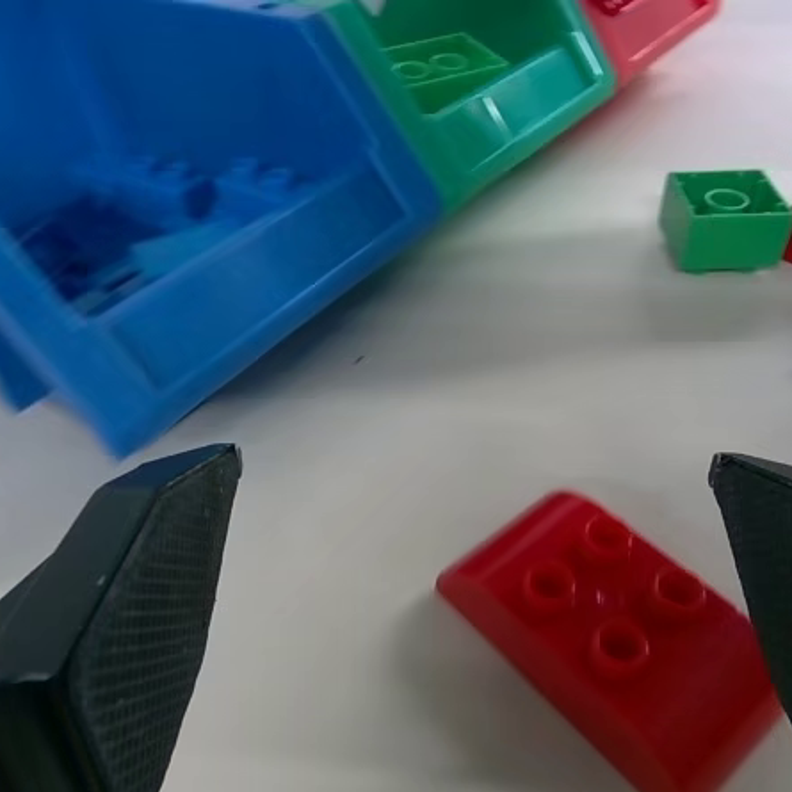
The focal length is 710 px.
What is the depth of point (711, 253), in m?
0.22
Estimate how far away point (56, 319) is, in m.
0.15
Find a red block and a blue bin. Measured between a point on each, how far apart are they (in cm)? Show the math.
Red block: at (632, 648), depth: about 11.9 cm
Blue bin: at (127, 191), depth: about 25.3 cm
Gap in the image plane: about 19.0 cm
Depth gap = 25.3 - 11.9 = 13.4 cm
Distance = sqrt(gap in the image plane^2 + depth gap^2) = sqrt(19.0^2 + 13.4^2) = 23.2 cm
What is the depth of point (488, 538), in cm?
14.4
